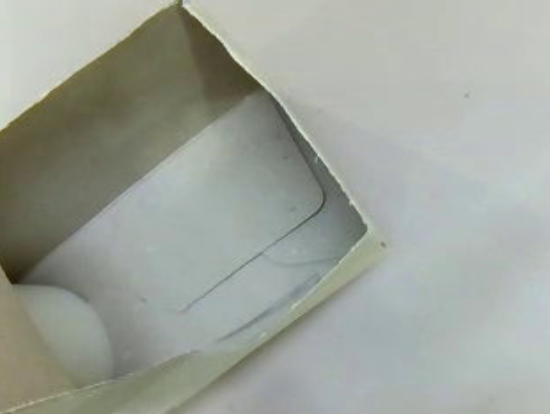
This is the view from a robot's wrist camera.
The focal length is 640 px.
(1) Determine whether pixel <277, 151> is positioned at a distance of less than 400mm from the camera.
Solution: Yes.
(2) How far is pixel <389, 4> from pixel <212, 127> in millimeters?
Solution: ~88mm.
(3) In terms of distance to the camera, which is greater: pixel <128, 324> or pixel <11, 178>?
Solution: Pixel <128, 324>.
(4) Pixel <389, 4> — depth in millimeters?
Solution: ~254mm.
